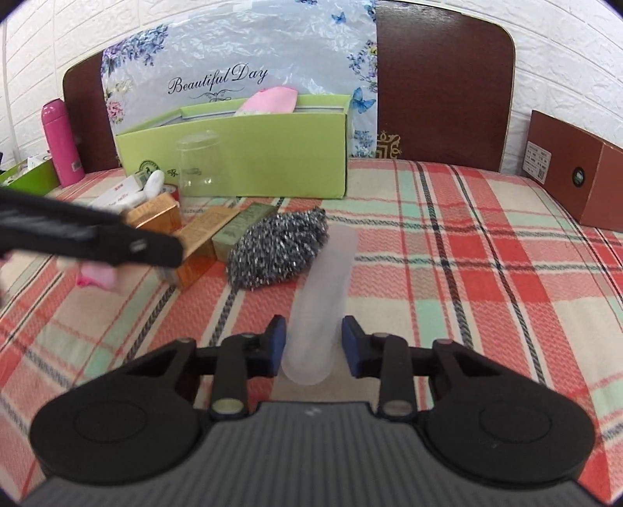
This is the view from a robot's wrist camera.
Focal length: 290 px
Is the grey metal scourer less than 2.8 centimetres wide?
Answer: No
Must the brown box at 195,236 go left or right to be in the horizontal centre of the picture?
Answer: Right
